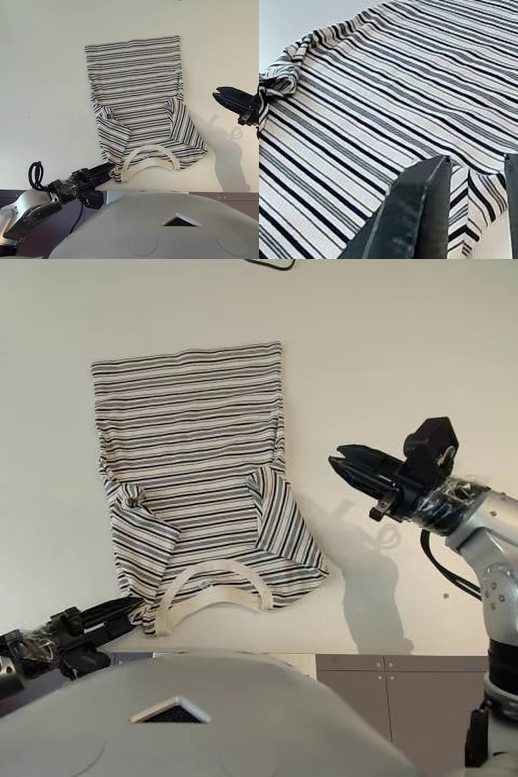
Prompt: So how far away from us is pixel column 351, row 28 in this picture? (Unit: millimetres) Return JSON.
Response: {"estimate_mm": 413}

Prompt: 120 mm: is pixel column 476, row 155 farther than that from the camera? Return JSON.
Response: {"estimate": true}

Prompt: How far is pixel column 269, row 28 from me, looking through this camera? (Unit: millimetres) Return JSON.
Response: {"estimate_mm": 472}

